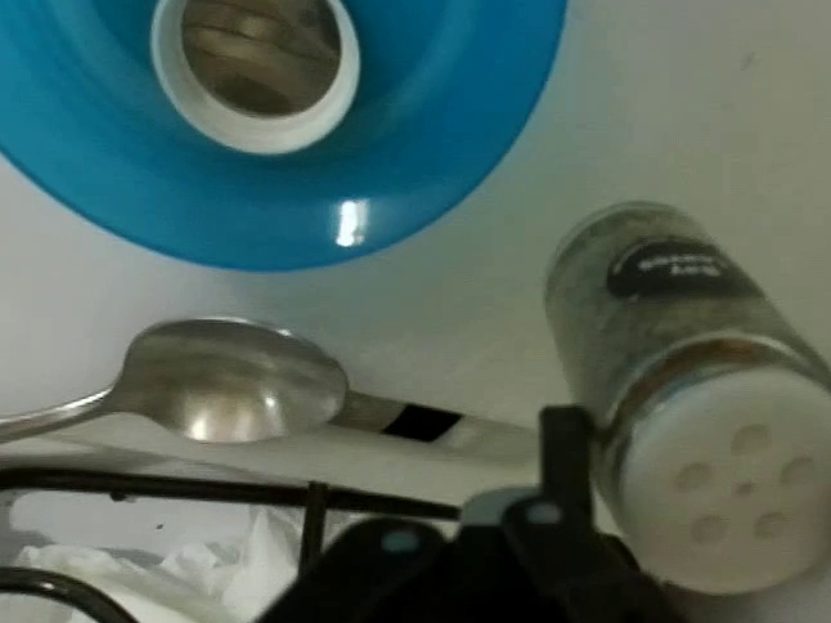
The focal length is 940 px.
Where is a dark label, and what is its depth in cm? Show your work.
Location: (664, 264)
Edge pixels: (610, 267), (736, 267)
Size in the image = 736 - 610 = 126 px
Physical size ≈ 2.5 cm
Depth = focal length * physical size / size in the image = 940 * 2.5 / 126 = 18.7 cm
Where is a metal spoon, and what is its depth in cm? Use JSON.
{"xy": [224, 377], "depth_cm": 24.4}
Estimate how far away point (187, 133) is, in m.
0.215
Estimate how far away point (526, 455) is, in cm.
30.1
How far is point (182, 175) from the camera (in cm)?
20.9
